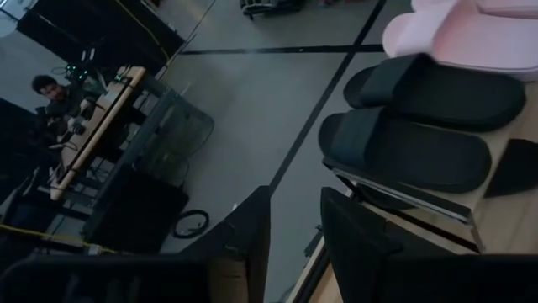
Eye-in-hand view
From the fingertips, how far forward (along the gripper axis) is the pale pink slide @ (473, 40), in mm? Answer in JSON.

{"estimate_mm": 313}

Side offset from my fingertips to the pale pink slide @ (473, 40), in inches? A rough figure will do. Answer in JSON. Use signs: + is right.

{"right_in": 11}

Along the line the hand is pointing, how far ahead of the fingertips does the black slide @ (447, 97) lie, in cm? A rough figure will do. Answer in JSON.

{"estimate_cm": 27}

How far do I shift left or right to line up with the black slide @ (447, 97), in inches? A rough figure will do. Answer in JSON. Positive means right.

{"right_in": 9}

